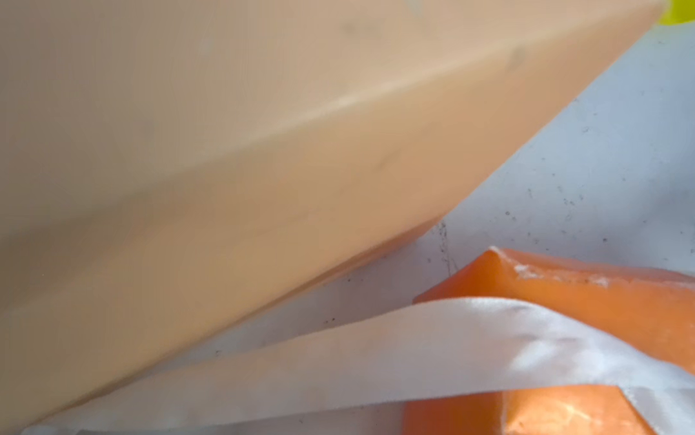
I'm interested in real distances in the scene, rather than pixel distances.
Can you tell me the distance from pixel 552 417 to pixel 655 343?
3.2 centimetres

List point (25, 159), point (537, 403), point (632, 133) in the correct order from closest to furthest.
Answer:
point (25, 159), point (537, 403), point (632, 133)

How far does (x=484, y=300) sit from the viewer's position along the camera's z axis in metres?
0.101

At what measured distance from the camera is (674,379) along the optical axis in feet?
0.314

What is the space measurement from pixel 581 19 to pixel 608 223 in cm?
16.7

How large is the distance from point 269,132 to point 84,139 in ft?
0.065

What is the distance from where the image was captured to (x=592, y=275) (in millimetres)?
106

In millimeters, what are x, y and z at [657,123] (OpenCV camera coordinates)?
(156, -43, 224)

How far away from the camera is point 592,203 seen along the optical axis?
20.5 centimetres

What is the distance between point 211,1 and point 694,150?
0.252m

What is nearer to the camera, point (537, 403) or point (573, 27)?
point (573, 27)

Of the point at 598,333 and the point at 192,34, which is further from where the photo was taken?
the point at 598,333

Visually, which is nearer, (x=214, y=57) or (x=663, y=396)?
(x=214, y=57)

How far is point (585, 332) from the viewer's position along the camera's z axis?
0.098 metres

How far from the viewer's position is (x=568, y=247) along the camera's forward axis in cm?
19.6

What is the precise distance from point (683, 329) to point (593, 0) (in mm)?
80

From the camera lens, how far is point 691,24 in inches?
9.71

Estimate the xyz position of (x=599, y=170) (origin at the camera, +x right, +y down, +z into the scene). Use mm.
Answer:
(120, -20, 211)

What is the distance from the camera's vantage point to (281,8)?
57 mm

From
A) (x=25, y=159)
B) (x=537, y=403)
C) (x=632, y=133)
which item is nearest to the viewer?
(x=25, y=159)

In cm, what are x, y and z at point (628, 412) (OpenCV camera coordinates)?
(6.4, 4.2, 9.4)

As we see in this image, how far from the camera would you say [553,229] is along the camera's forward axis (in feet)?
0.650

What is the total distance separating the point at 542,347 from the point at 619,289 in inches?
1.02
